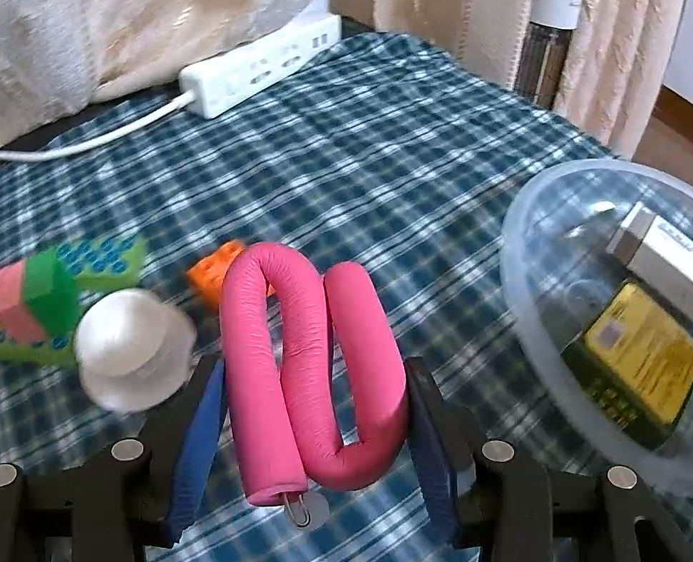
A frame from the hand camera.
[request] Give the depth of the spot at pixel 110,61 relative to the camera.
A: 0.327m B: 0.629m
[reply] A: 0.327m
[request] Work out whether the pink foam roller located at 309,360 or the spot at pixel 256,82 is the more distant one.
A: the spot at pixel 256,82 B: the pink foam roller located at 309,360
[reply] A: the spot at pixel 256,82
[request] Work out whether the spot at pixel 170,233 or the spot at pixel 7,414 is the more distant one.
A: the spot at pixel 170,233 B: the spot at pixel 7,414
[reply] A: the spot at pixel 170,233
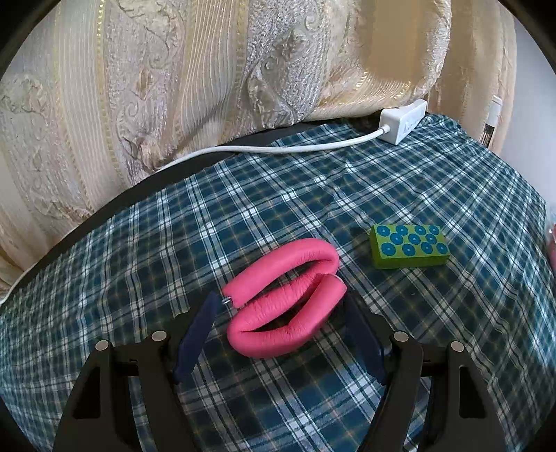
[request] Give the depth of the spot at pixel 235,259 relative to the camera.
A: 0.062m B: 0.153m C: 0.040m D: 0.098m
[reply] B: 0.153m
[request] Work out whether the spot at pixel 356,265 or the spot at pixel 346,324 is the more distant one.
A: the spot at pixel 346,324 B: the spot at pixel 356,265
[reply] B: the spot at pixel 356,265
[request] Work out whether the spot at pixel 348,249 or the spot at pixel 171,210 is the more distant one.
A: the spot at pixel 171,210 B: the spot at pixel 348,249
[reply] A: the spot at pixel 171,210
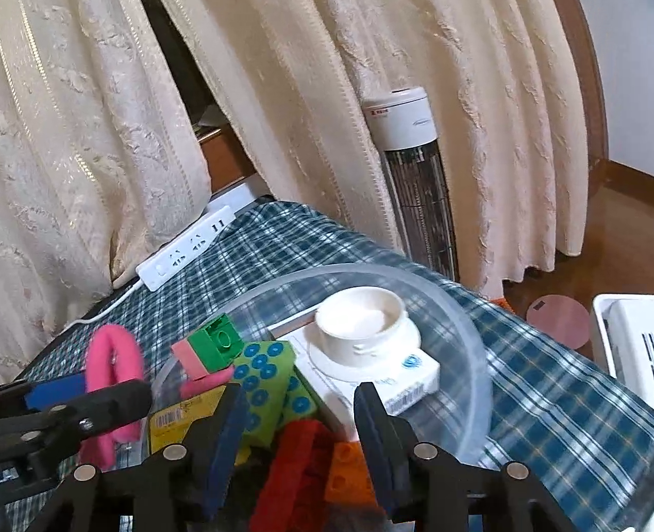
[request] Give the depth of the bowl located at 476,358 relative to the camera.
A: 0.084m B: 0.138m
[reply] B: 0.138m
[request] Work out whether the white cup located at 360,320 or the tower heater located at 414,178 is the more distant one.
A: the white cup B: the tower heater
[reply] B: the tower heater
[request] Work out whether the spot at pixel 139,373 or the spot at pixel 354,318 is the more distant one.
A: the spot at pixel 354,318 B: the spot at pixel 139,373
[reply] A: the spot at pixel 354,318
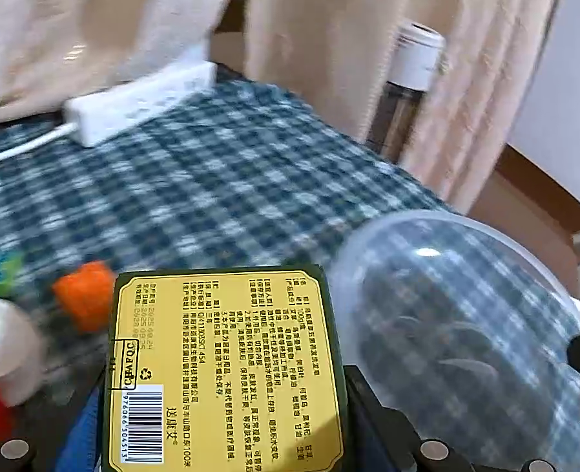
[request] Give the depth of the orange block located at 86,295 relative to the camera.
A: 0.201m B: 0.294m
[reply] A: 0.201m
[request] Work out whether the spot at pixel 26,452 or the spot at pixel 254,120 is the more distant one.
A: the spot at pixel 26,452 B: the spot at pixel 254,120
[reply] B: the spot at pixel 254,120
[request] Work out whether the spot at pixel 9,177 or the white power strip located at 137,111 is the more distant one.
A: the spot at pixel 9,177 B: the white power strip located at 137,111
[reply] B: the white power strip located at 137,111
